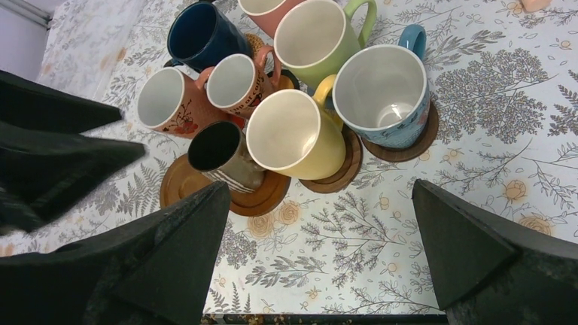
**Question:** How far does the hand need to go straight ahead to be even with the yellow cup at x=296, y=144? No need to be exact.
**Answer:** 0.17 meters from the fingertips.

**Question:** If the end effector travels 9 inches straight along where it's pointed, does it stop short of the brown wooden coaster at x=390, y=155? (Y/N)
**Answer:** N

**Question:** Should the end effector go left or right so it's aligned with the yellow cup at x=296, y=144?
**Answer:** I'd say left.

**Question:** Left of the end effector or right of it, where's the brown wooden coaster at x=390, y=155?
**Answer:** Right, as far as I can tell.

